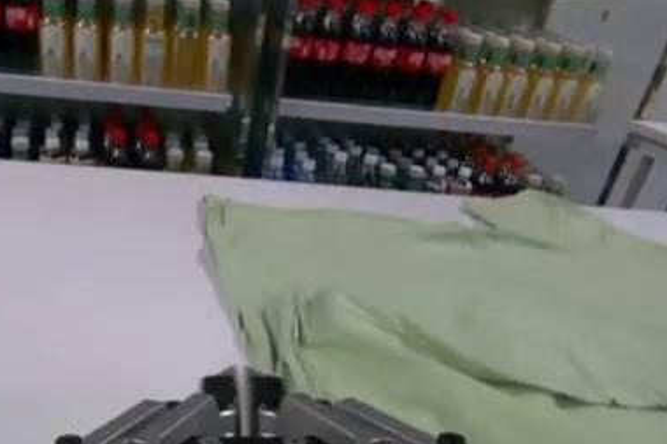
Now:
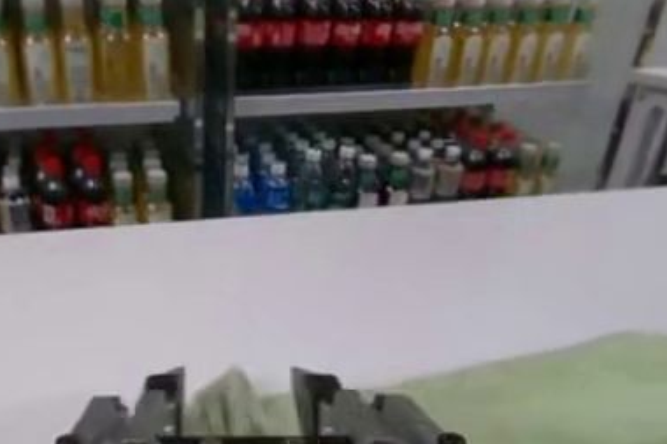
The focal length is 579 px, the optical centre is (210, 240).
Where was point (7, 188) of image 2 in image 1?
[78, 149]
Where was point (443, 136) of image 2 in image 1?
[459, 157]
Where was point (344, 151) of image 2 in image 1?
[368, 158]
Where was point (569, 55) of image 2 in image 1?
[580, 101]
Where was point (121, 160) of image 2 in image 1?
[176, 139]
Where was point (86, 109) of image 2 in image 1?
[153, 92]
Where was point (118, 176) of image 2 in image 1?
[171, 152]
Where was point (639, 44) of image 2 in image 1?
[642, 99]
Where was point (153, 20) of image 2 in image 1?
[220, 24]
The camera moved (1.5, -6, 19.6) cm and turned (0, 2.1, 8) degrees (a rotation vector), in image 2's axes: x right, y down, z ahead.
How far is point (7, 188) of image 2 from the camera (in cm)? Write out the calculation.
Same point in image 1: (78, 149)
Lens distortion: small
Corrected for the turn = (78, 149) rotated by (0, -2.1, -8) degrees = (44, 169)
Parallax in x = 44 - 7 = 37 px
Pixels from centre = 44 - 210 = -166 px
Depth = (focal length * move right - pixels from centre * move ahead) / parallax = (579 * 1.5 - (-166) * 19.6) / 37 = (868.5 - (-3253.6)) / 37 = 4122.1 / 37 = 111.4 cm
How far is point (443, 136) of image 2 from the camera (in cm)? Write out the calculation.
Same point in image 1: (459, 157)
Lens distortion: small
Corrected for the turn = (459, 157) rotated by (0, -2.1, -8) degrees = (421, 126)
Parallax in x = 421 - 443 = -22 px
Pixels from centre = 421 - 210 = 211 px
Depth = (focal length * move right - pixels from centre * move ahead) / parallax = (579 * 1.5 - 211 * 19.6) / (-22) = (868.5 - 4135.6) / (-22) = -3267.1 / (-22) = 148.5 cm
